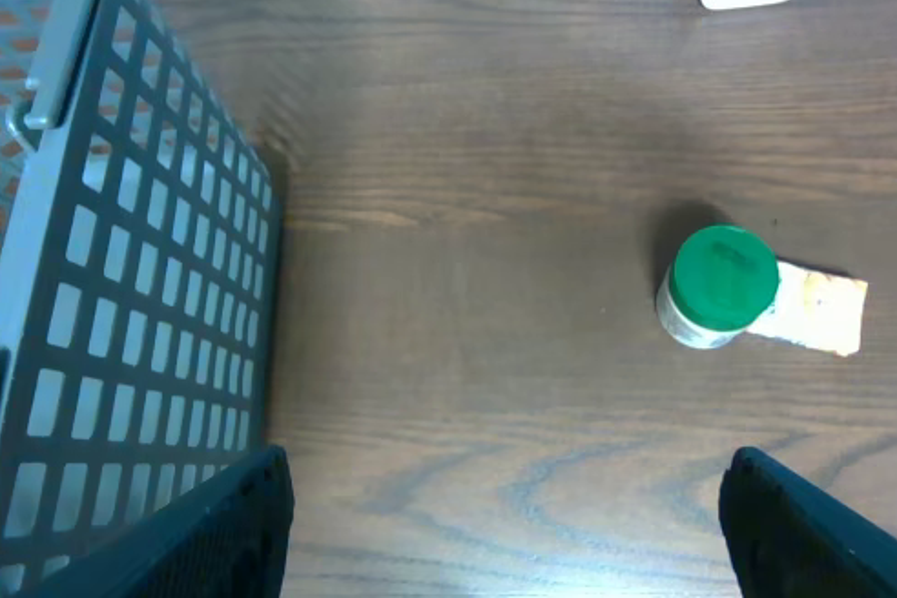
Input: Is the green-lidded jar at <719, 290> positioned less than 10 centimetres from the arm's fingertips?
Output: Nope.
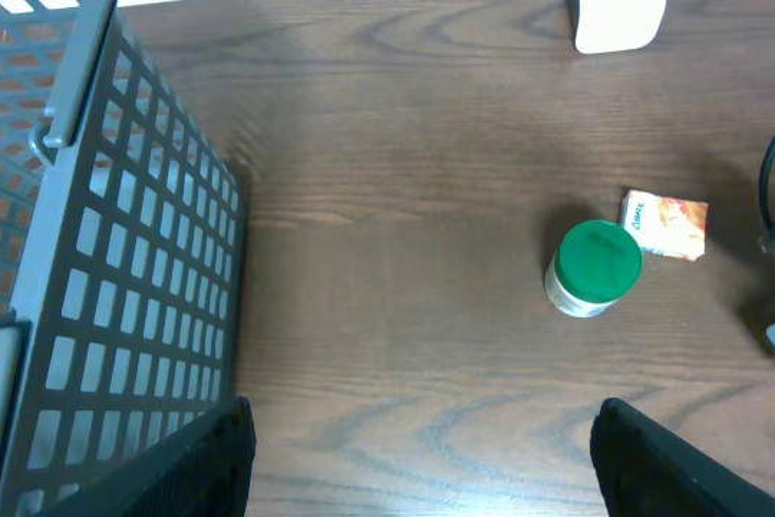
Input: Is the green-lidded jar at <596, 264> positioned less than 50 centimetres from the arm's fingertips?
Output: Yep.
